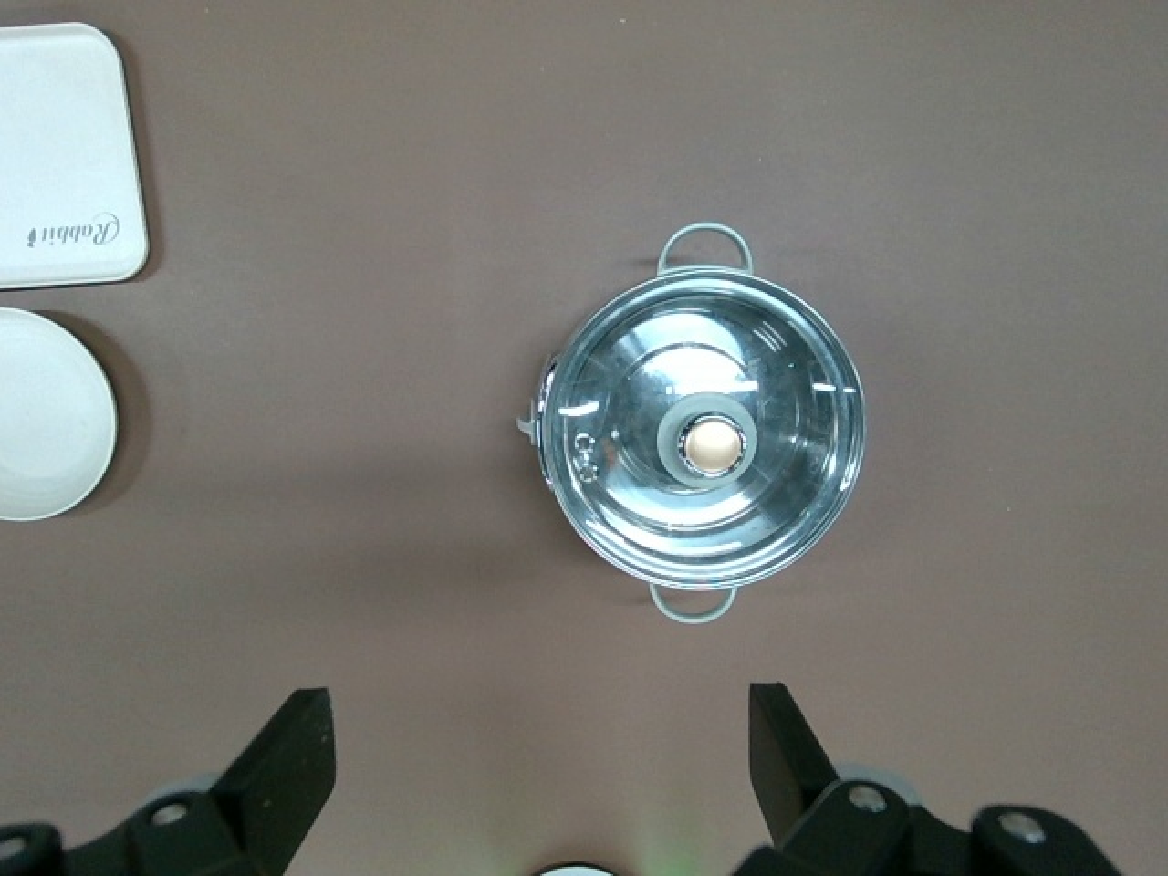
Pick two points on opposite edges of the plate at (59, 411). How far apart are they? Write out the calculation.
Physical span ~ 17.8 cm
Opposite edges: (58, 325), (58, 513)
Span in pixels = 513 - 325 = 188 px
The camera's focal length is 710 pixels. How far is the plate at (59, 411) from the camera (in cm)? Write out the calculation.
Distance from the camera = focal length * physical span / span in pixels = 710 * 17.8 / 188 = 67.2 cm
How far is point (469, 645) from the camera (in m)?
0.692
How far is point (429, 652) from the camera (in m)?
0.695
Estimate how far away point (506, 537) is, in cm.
67.6
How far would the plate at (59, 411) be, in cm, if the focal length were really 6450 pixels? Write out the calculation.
Distance from the camera = focal length * physical span / span in pixels = 6450 * 17.8 / 188 = 610.7 cm
